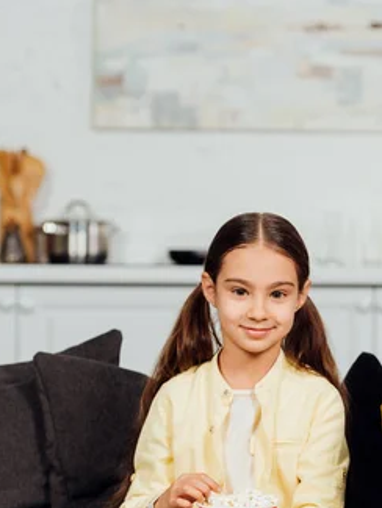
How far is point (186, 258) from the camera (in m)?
4.188
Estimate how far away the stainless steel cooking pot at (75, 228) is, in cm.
427.3
